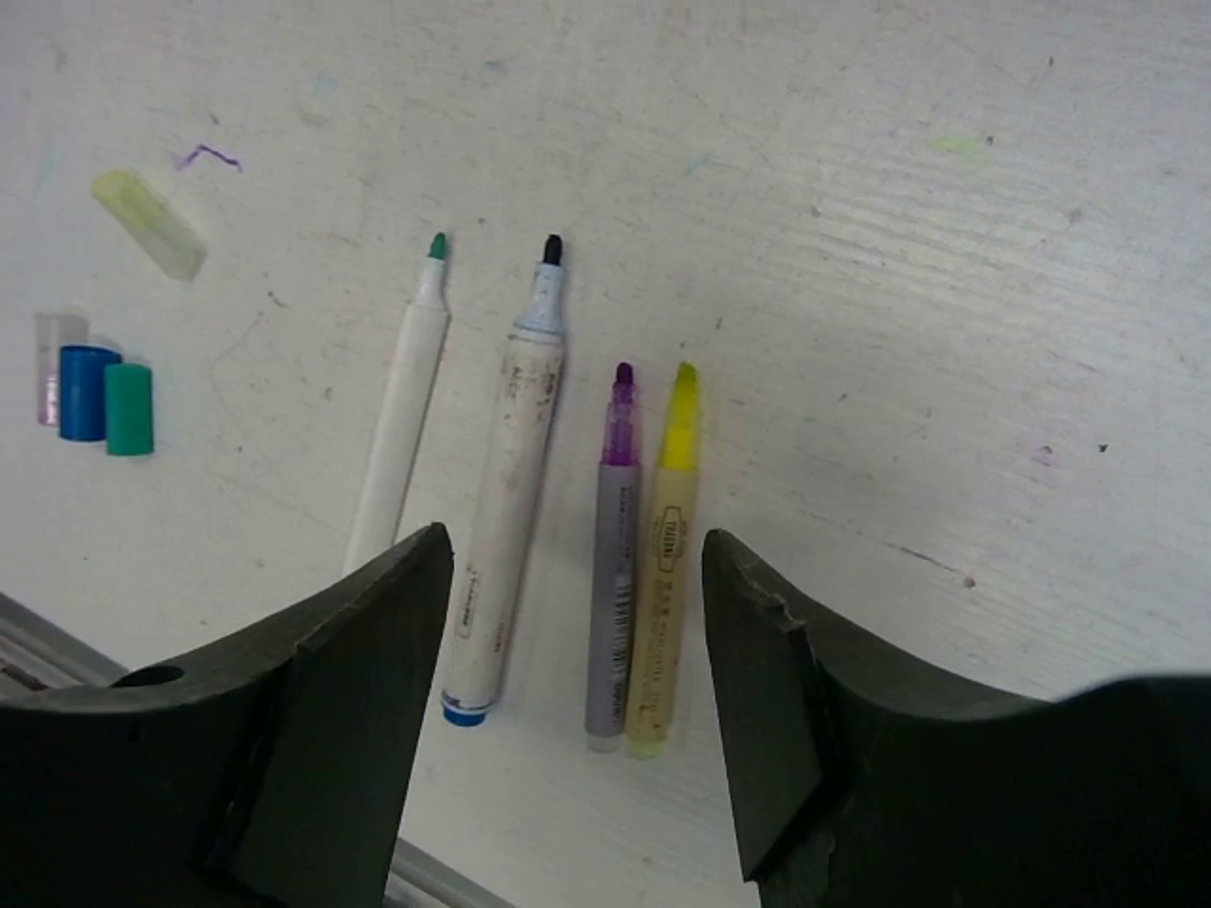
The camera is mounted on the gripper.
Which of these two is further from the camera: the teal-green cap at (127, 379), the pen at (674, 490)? The teal-green cap.
